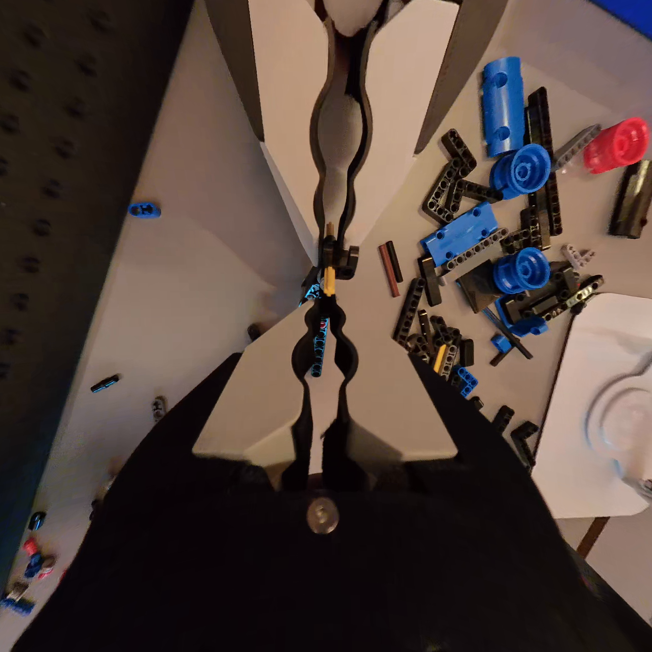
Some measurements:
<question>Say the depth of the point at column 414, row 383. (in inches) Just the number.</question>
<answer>3.2</answer>
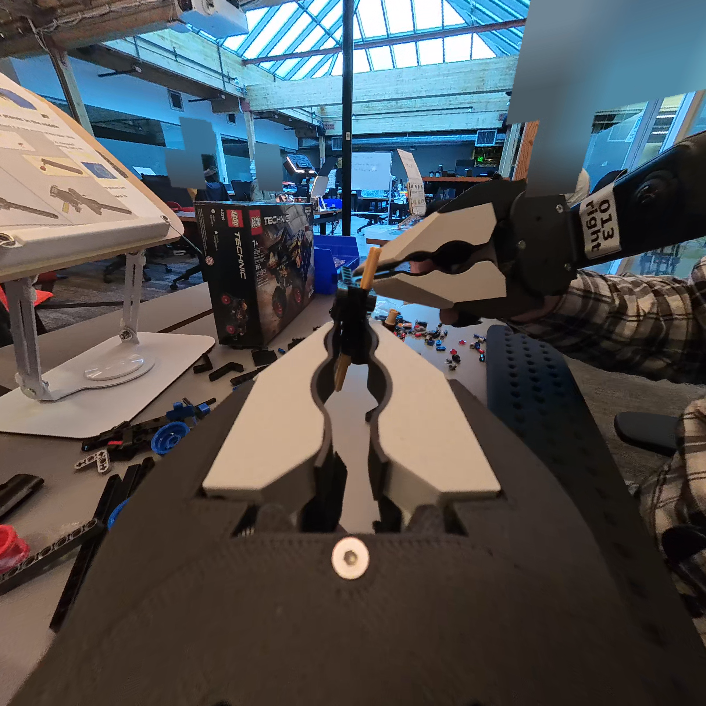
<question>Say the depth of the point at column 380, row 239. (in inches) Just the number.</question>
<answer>70.2</answer>
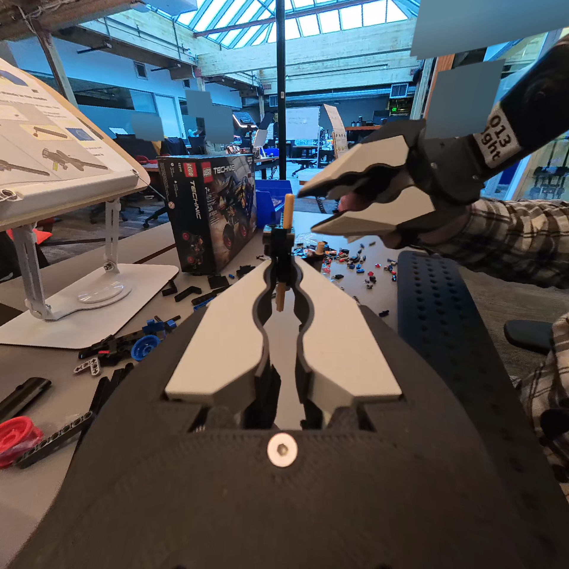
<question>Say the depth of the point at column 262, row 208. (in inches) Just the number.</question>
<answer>25.5</answer>
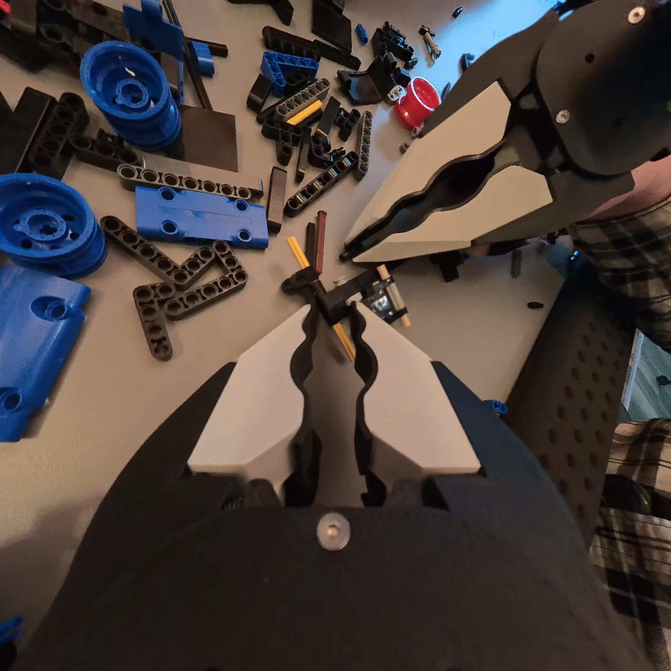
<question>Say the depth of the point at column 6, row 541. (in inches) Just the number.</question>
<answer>3.5</answer>
